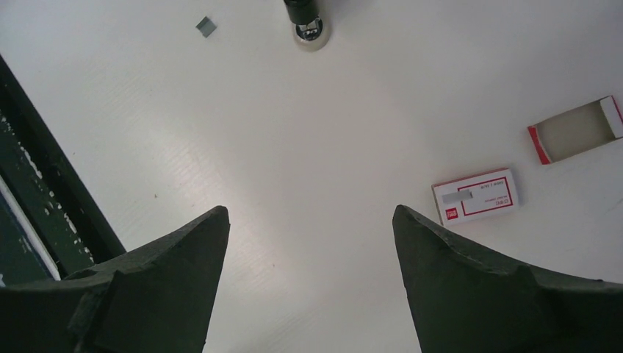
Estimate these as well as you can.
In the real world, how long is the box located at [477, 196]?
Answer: 6.9 cm
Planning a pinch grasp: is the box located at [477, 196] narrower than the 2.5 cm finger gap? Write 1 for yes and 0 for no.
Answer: 0
